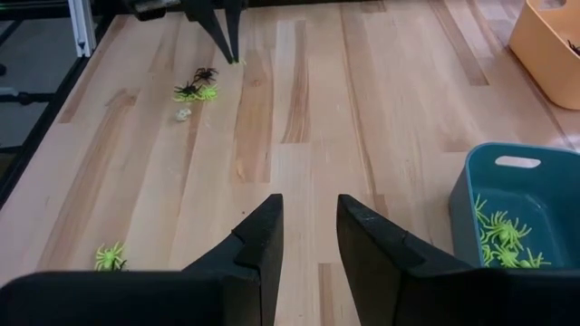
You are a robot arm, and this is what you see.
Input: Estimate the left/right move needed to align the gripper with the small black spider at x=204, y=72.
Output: left: 124 mm
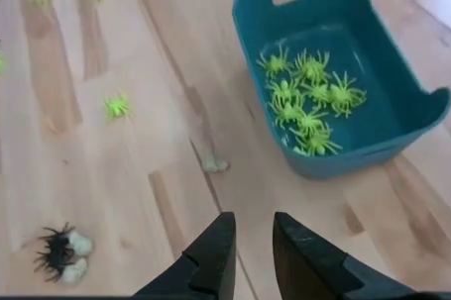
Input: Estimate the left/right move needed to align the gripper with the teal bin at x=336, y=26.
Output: right: 79 mm
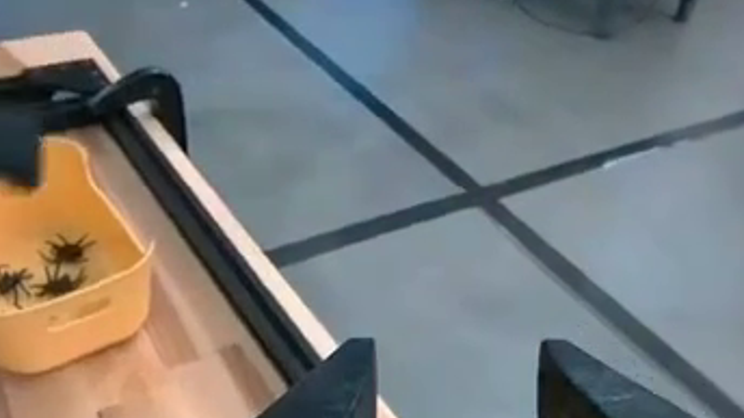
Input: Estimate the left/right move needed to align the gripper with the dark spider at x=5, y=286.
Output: left: 256 mm
